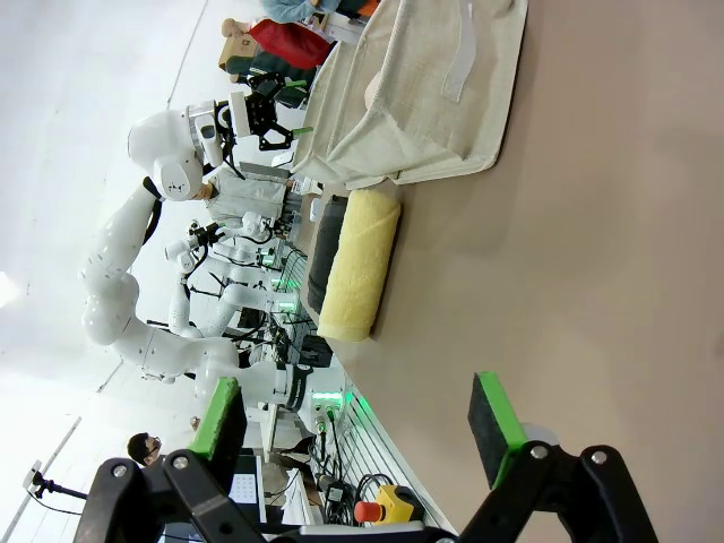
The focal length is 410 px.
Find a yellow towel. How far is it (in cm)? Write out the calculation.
Position in the image: (358, 272)
Endpoints: (342, 339), (377, 192)
Apparent span = sqrt((377 - 342)^2 + (339 - 192)^2) = 151 px
Real span: about 20.9 cm
Depth = focal length * real span / apparent span = 410 * 20.9 / 151 = 56.7 cm
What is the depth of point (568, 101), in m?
0.284
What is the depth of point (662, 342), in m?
0.182
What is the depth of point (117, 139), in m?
3.783
